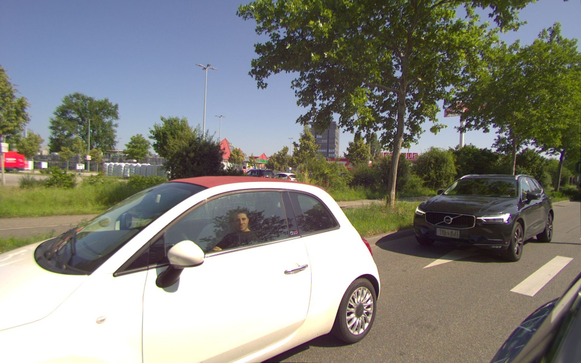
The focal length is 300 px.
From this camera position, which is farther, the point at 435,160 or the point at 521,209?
the point at 435,160

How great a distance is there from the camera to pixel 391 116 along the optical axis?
13334 millimetres

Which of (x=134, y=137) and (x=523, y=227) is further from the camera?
(x=134, y=137)

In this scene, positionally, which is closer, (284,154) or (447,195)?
(447,195)

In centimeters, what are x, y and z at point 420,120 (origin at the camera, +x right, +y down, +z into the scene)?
(563, -233, 1266)

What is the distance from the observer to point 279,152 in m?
48.6

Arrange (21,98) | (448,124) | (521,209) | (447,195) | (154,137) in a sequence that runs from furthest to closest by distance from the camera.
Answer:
(154,137) → (21,98) → (448,124) → (447,195) → (521,209)

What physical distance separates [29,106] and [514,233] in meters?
22.1

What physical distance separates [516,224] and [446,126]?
807 cm

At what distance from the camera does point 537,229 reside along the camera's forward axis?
20.6ft

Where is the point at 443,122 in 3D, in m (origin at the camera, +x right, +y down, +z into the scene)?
(6.56, -2.24, 12.57)

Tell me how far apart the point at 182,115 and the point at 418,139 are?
27945 millimetres

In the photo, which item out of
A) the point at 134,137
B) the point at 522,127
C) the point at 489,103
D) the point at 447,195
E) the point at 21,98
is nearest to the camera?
the point at 447,195

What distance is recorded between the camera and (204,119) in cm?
3349

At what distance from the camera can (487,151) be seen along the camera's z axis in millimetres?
33588

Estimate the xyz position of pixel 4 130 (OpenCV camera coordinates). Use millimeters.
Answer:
(-14064, -2296, 14954)

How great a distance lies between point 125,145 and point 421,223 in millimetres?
59827

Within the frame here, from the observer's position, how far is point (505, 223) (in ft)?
17.6

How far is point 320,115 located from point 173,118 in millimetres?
25558

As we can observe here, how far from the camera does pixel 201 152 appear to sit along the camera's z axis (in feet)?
47.2

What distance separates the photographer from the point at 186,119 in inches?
1366

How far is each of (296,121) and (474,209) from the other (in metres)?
5.33

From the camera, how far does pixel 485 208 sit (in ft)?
18.2
